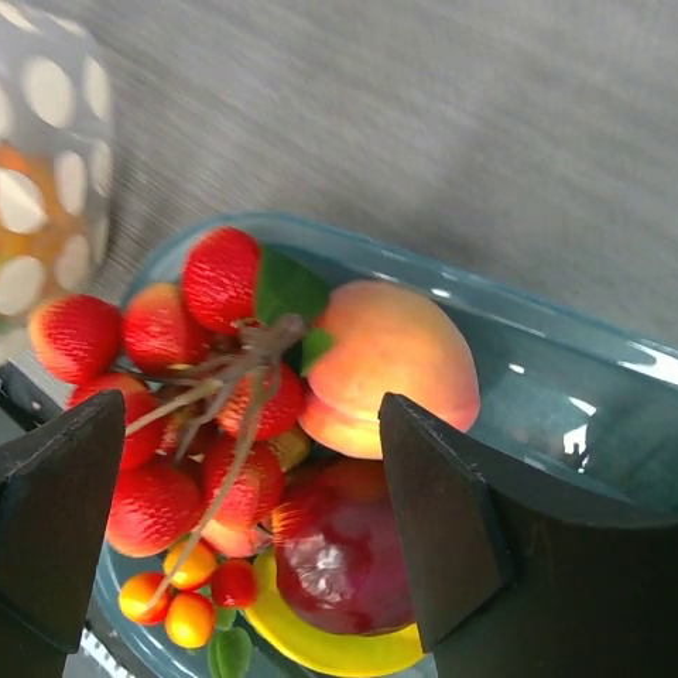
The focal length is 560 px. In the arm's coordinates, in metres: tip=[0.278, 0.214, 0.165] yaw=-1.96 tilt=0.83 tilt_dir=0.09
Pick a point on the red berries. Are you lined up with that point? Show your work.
Red berries: at (187, 367)
Going straight down, the gripper lands at: (337, 357)
Offset right in the picture ≈ -0.047 m
Offset up in the picture ≈ -0.003 m
Picture right, in the arm's axes = (cos(yaw), sin(yaw)) = (cos(-1.96), sin(-1.96)) = (-0.379, -0.925)
Picture up, in the arm's axes = (-sin(yaw), cos(yaw)) = (0.925, -0.379)
Move = offset right × picture right + offset up × picture up = -0.047 × (-0.379, -0.925) + (-0.003) × (0.925, -0.379) = (0.015, 0.045) m
Goal = tip + move = (0.278, 0.214) + (0.015, 0.045) = (0.293, 0.259) m
Length of the move = √(0.015² + 0.045²) = 0.047 m
Lined up (within 0.02 m)? 0.047 ≥ 0.02, so no
